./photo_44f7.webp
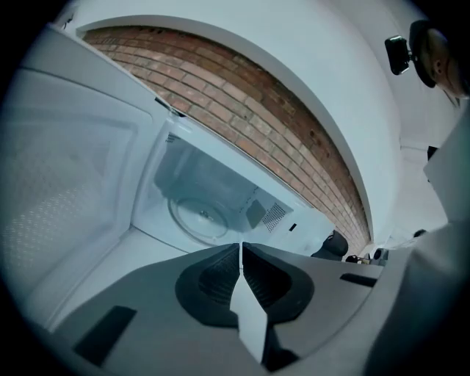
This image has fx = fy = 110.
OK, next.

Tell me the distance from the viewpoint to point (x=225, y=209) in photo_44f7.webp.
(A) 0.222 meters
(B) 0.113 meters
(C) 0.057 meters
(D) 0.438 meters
D
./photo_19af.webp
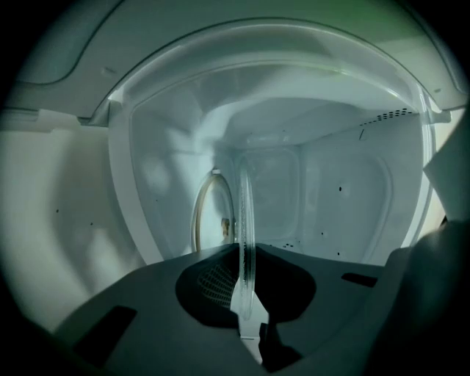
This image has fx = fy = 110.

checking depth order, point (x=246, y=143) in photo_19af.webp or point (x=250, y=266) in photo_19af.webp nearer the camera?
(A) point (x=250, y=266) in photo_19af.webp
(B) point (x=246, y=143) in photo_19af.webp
A
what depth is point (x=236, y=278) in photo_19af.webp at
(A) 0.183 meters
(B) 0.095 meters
B
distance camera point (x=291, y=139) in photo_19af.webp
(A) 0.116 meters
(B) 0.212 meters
B
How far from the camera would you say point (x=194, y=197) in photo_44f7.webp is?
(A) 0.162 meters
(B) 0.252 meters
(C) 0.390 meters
C
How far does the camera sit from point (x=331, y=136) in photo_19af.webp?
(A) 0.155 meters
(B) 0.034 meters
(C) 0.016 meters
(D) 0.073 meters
A
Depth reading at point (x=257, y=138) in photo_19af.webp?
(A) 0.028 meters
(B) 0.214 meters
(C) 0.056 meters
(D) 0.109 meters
B
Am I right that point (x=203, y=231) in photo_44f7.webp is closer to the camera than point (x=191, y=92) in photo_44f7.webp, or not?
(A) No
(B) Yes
B
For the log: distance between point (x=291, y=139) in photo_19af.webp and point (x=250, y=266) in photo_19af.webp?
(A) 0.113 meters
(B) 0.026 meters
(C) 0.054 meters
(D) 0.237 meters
D
